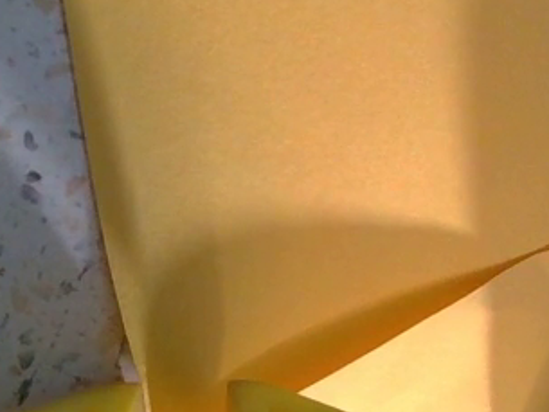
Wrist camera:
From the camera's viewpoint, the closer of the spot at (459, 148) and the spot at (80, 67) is the spot at (80, 67).
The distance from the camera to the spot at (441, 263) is thirteen centimetres.
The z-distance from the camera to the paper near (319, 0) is nine centimetres.
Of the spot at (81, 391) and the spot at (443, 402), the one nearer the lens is the spot at (81, 391).
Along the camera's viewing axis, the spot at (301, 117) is ten centimetres out.
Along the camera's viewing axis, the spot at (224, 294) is ten centimetres out.
